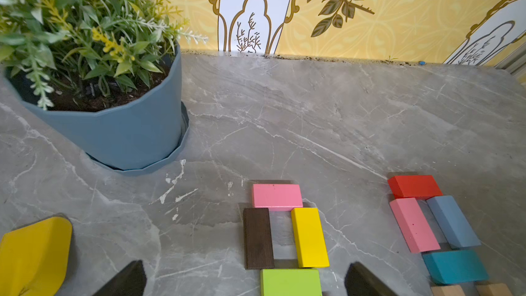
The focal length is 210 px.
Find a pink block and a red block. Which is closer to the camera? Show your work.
Pink block: at (422, 242), depth: about 25.0 cm
Red block: at (407, 186), depth: about 28.3 cm
Depths: 25.0 < 28.3
Answer: pink block
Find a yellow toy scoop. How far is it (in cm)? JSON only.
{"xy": [28, 267], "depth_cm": 18.3}
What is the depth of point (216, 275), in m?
0.217
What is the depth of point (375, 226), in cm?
26.5
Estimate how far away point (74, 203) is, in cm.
23.6
